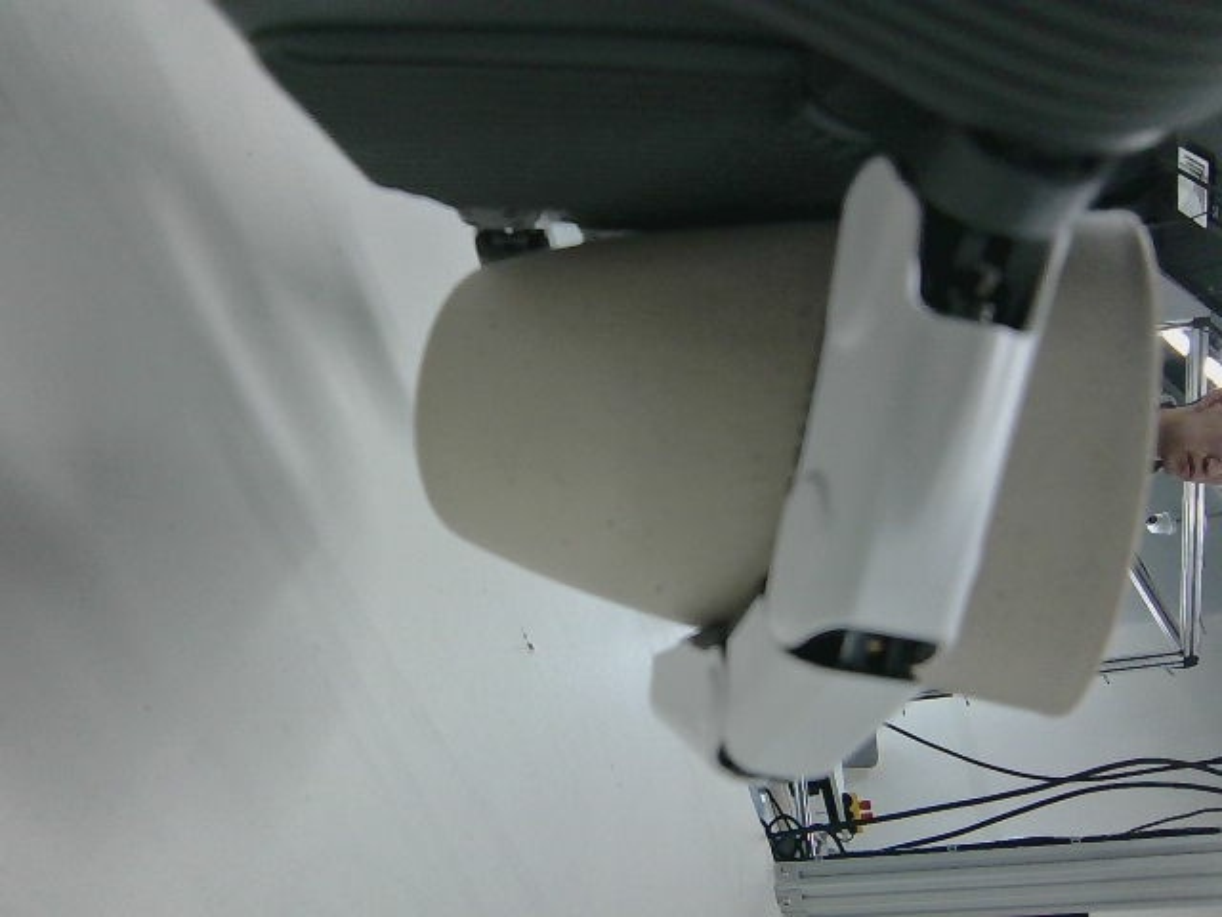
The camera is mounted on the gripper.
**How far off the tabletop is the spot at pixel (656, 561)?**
Its height is 11.7 cm.

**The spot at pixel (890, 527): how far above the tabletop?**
It's 14.6 cm up.

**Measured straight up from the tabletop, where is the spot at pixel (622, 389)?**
Its height is 11.7 cm.

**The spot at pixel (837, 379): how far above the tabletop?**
Its height is 14.4 cm.

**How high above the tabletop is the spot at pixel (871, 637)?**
It's 14.2 cm up.

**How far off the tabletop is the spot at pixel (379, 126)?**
Its height is 10.5 cm.

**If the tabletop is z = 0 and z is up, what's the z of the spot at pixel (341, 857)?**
It's 0.0 cm up.

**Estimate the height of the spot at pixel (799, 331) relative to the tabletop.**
It's 14.0 cm up.

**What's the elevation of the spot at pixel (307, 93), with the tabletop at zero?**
It's 10.1 cm up.

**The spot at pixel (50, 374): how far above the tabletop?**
Its height is 0.0 cm.

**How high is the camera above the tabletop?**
It's 14.3 cm up.

